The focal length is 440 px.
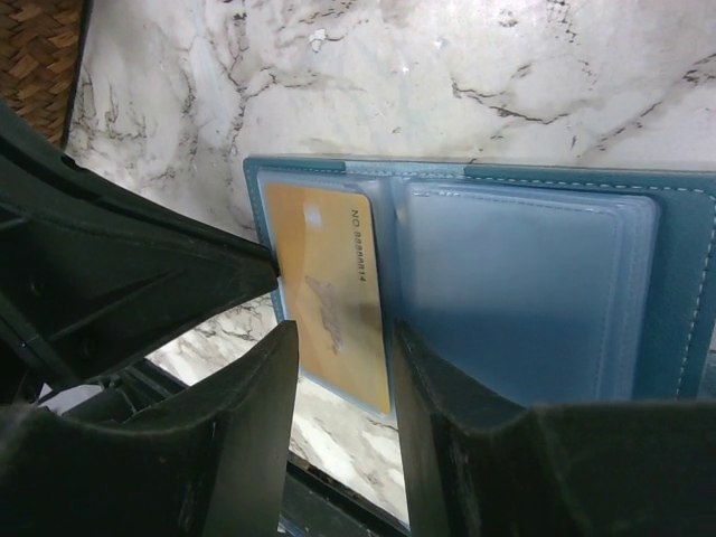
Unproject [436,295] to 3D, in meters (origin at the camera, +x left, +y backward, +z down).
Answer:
(-0.023, -0.133, 0.008)

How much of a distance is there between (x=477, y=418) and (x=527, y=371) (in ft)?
0.194

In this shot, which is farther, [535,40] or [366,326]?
[366,326]

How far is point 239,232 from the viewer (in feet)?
0.679

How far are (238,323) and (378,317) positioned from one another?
0.120m

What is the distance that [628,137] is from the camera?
0.093 m

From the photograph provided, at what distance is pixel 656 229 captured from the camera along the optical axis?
0.295 ft

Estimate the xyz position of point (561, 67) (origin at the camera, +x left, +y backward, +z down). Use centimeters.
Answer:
(-4.4, -9.6, -4.5)

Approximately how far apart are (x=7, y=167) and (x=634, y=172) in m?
0.165

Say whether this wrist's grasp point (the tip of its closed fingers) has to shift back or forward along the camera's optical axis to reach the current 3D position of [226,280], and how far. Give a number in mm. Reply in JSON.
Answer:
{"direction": "forward", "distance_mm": 21}

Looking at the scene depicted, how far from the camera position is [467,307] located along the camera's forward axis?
126 millimetres

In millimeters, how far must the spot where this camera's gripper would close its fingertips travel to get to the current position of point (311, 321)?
36

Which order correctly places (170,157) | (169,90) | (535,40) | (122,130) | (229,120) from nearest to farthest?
(535,40), (229,120), (169,90), (170,157), (122,130)

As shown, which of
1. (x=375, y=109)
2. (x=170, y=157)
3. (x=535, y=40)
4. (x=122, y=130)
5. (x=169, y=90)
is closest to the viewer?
(x=535, y=40)

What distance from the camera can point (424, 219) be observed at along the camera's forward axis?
0.412 feet

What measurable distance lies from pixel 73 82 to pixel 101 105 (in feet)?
0.084

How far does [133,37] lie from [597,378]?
23.1cm

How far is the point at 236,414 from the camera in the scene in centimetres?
7.4

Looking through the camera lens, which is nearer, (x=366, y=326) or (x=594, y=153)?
(x=594, y=153)

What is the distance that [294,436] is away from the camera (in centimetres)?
25.8

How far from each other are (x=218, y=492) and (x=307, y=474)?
0.243 meters

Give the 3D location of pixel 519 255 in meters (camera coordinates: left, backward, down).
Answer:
(-0.039, -0.109, -0.004)

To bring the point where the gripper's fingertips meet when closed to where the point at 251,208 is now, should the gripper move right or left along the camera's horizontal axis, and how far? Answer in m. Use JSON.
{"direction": "left", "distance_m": 0.042}

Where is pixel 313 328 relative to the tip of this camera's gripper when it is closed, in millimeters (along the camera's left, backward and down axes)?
(14, -35, 4)

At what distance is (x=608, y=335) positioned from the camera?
0.334ft

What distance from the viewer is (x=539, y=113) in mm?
102

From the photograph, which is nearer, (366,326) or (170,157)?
(366,326)
